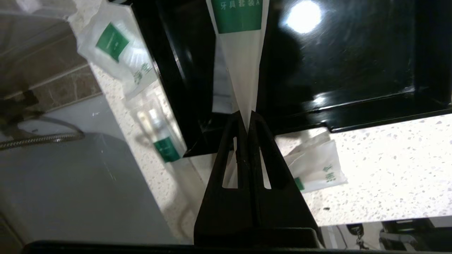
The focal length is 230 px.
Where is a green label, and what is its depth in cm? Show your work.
Pixel: (112, 42)
Edges: (102, 33), (123, 49)
Size in the image = √((123 - 102)² + (49 - 33)²) = 26 px
Real size ≈ 2.5 cm
Distance = focal length · real size / size in the image = 230 · 2.5 / 26 = 22.1 cm
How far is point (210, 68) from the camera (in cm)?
22.8
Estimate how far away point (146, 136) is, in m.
0.260
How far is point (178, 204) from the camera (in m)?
0.296
